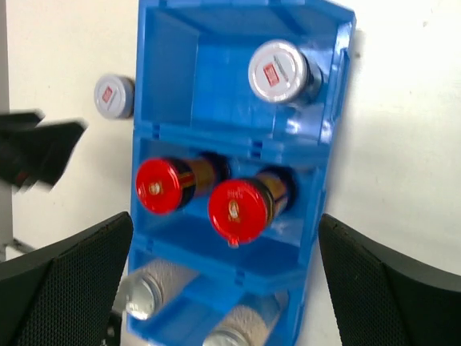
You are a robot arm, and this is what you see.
The red-capped jar at (246, 205) has a width of 5.7 cm.
The distance of the red-capped jar at (246, 205) from the blue bin at (198, 105) is about 22.4 cm.
